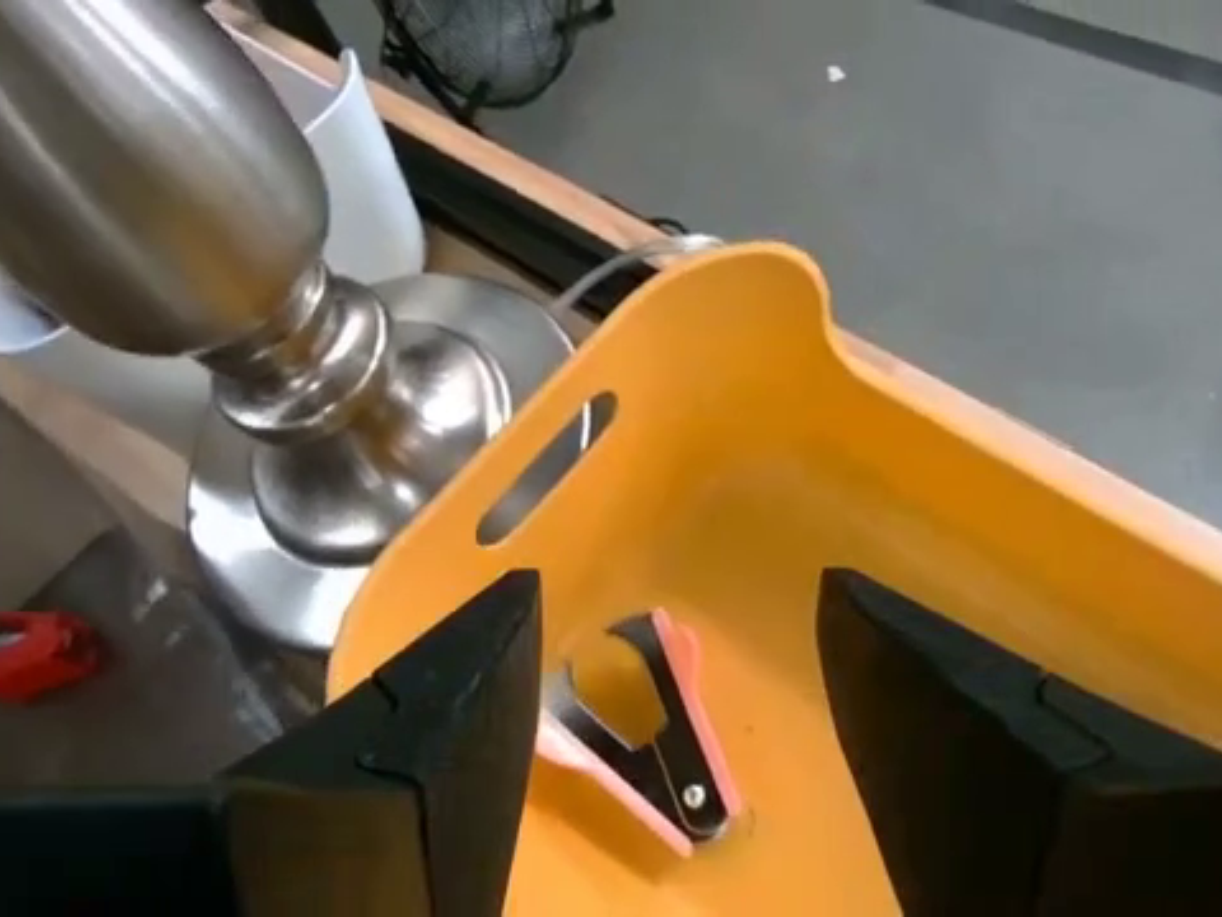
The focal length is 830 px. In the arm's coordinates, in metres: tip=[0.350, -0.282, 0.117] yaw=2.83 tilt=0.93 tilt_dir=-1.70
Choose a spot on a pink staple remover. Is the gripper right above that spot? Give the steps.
Pink staple remover: at (668, 778)
Where the gripper would land: (764, 772)
Error right in the image ≈ -0.023 m
Error up in the image ≈ -0.003 m
Image right, in the arm's axes = (cos(yaw), sin(yaw)) = (cos(2.83), sin(2.83)) = (-0.952, 0.307)
Image up, in the arm's axes = (-sin(yaw), cos(yaw)) = (-0.307, -0.952)
Move = error right × image right + error up × image up = -0.023 × (-0.952, 0.307) + (-0.003) × (-0.307, -0.952) = (0.023, -0.004) m
Target = tip + move = (0.350, -0.282) + (0.023, -0.004) = (0.373, -0.286) m
Distance to move = √(0.023² + (-0.004)²) = 0.023 m
Lined up (within 0.02 m)? 0.023 ≥ 0.02, so no
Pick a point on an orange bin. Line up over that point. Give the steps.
Orange bin: at (793, 459)
Where the gripper would land: (764, 772)
Error right in the image ≈ 0.016 m
Error up in the image ≈ 0.080 m
Image right, in the arm's axes = (cos(yaw), sin(yaw)) = (cos(2.83), sin(2.83)) = (-0.952, 0.307)
Image up, in the arm's axes = (-sin(yaw), cos(yaw)) = (-0.307, -0.952)
Move = error right × image right + error up × image up = 0.016 × (-0.952, 0.307) + 0.080 × (-0.307, -0.952) = (-0.040, -0.071) m
Target = tip + move = (0.350, -0.282) + (-0.040, -0.071) = (0.310, -0.353) m
Distance to move = √((-0.040)² + (-0.071)²) = 0.081 m
Lined up before moving (within 0.02 m)? 0.081 ≥ 0.02, so no
